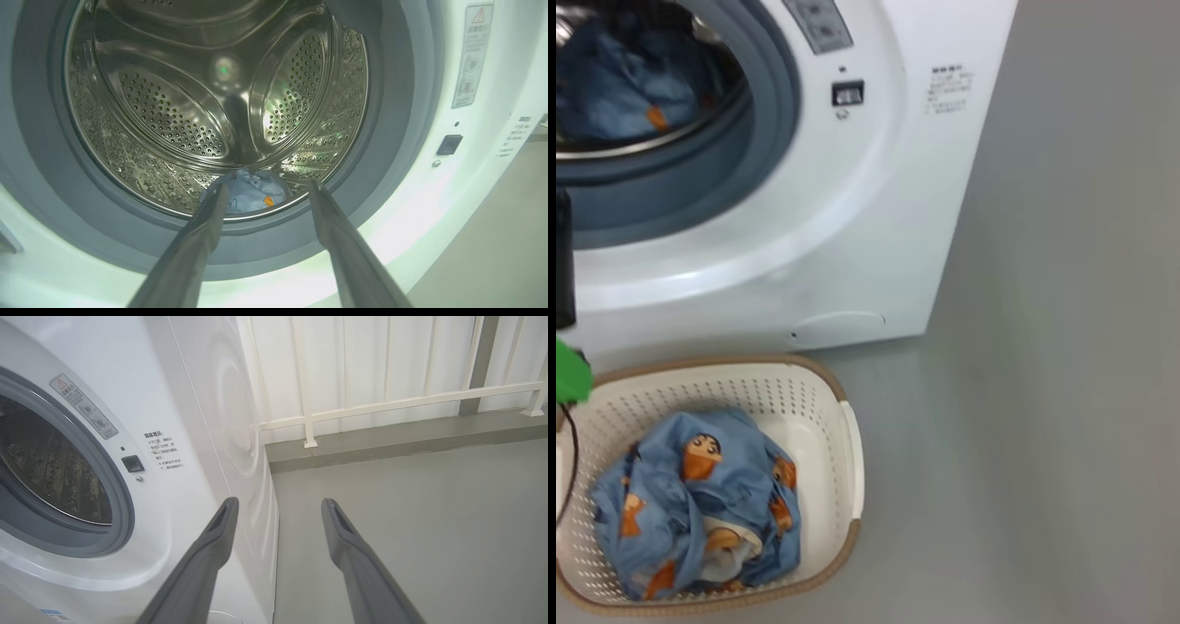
Give the depth of the white railing at (386, 401) relative to the camera. Give it in mm. Roughly is fine.

The camera is 1071 millimetres from the white railing at (386, 401).

Calculate the distance from the point at (494, 540) to the point at (474, 605). Give it in mm. Roughly is fine.

approx 242 millimetres

which one is more distant the point at (494, 540) or the point at (103, 545)

The point at (494, 540), it's more distant.

Estimate the camera's range to the point at (474, 605). Give it in mm. Roughly is fine.

442 millimetres.

